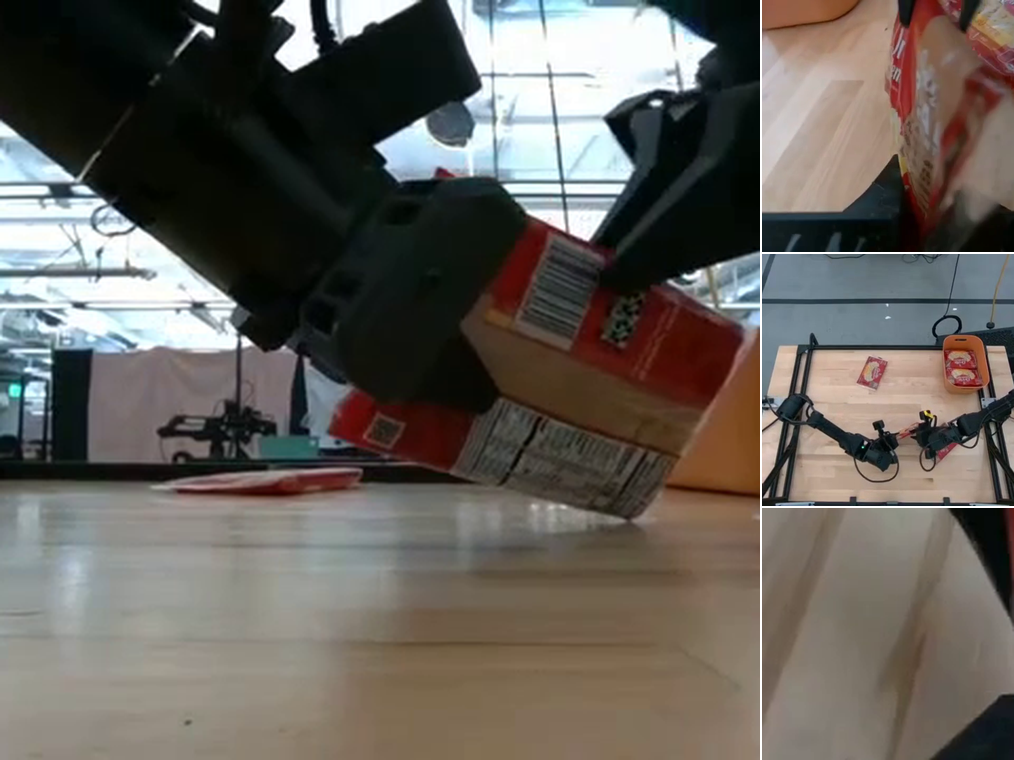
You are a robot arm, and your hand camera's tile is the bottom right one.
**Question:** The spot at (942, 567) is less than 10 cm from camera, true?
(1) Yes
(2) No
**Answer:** (2)

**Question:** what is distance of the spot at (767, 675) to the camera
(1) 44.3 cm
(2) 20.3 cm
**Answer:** (2)

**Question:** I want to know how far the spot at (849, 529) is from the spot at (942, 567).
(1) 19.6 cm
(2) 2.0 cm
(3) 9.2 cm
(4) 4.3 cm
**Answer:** (4)

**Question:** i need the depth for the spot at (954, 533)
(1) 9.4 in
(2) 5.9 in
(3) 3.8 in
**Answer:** (1)

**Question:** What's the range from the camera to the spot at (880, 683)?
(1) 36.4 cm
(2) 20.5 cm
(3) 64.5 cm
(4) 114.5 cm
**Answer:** (2)

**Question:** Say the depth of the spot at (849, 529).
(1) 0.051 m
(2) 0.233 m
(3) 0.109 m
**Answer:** (2)

